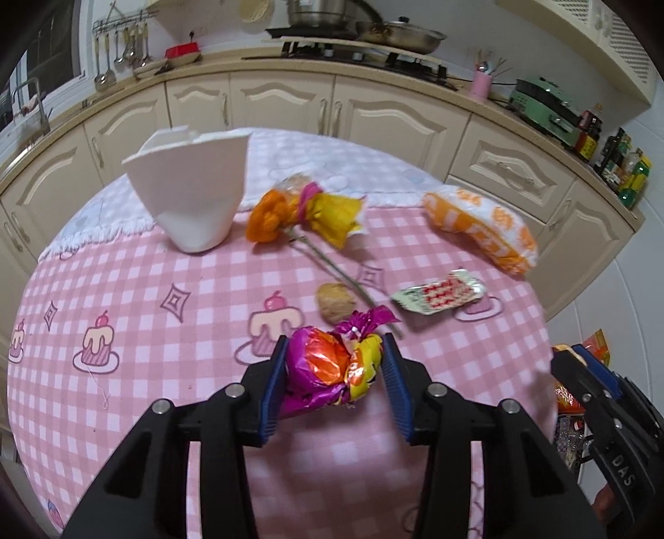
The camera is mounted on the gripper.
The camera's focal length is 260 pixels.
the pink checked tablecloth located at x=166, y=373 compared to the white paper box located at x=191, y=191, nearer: pink checked tablecloth
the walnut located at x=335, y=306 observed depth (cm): 15.1
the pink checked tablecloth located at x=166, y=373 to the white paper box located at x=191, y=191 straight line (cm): 12.4
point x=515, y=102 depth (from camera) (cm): 60.9
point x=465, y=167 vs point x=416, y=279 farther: point x=465, y=167
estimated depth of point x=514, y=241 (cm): 18.8
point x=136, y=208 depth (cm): 20.8
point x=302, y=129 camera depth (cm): 75.4
